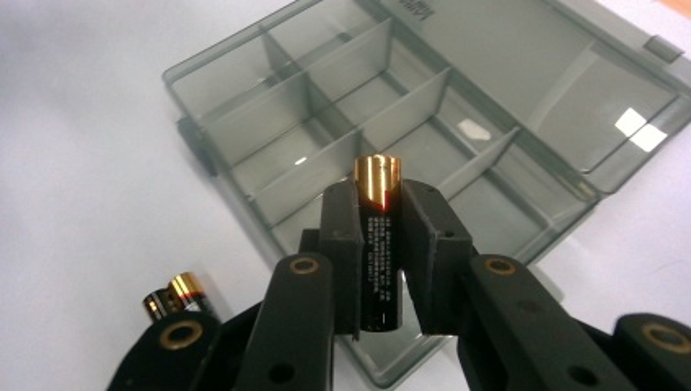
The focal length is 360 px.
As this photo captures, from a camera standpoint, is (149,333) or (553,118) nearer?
(149,333)

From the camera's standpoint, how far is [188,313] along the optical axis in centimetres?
6.3

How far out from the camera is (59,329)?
18.6cm

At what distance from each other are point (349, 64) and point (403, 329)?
0.154 m

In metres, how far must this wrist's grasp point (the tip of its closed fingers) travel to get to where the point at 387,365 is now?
0.099

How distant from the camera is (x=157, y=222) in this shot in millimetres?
208

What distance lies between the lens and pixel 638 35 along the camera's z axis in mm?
244

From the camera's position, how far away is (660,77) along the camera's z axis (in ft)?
0.748

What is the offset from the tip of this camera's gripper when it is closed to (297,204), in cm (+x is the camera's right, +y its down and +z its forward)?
(-3.5, -0.1, 8.6)

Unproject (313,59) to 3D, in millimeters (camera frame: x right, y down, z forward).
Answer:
(-22, -96, 251)

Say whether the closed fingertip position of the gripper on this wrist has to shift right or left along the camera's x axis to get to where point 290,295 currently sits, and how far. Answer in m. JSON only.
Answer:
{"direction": "left", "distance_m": 0.018}

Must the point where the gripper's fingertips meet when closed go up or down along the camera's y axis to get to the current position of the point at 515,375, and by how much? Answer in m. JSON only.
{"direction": "down", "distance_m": 0.020}

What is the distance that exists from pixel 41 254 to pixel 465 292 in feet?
0.786

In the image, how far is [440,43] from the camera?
0.250 m

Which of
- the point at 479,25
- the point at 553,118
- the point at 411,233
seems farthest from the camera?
the point at 479,25

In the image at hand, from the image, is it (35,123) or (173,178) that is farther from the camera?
(35,123)

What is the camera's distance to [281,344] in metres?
0.052

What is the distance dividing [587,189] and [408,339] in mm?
111

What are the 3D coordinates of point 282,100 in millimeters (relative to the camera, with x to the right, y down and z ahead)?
(-35, -54, 201)

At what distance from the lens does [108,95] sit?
0.247 metres

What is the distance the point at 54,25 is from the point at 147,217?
195 millimetres

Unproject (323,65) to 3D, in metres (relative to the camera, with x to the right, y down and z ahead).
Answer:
(-0.012, -0.074, 0.201)

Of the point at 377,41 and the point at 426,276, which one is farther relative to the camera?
the point at 377,41

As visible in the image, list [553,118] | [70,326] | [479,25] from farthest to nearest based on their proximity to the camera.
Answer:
1. [479,25]
2. [553,118]
3. [70,326]

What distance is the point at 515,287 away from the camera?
64 mm

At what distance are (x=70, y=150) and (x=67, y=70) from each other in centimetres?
7.2

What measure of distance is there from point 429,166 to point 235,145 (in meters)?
0.115
